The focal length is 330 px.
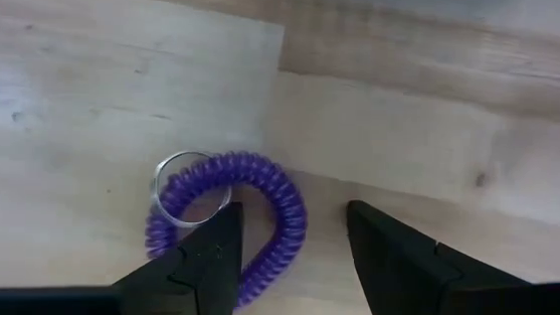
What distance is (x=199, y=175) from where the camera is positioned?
0.101m

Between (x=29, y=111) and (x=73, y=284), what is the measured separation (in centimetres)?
6.1

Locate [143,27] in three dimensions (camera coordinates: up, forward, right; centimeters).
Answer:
(3.9, 9.9, -4.1)

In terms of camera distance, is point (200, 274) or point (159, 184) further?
point (159, 184)

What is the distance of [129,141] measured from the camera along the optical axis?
0.103 m

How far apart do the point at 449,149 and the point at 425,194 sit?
1.6cm

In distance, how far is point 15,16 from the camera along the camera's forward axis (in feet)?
0.321

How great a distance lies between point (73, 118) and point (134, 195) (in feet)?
0.101

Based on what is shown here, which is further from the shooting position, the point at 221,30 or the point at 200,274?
the point at 221,30

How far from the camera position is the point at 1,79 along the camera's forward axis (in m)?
0.100

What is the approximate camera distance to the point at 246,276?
0.106m

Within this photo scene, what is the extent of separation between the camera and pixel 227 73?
101 mm

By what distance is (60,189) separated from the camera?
0.345 feet

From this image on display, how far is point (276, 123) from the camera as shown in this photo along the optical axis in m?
0.103

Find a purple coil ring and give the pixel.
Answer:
[284,226]

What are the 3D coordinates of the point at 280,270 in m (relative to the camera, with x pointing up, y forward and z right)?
(-0.036, 0.104, 0.000)

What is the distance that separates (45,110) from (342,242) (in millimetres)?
104

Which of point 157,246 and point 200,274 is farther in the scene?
point 157,246
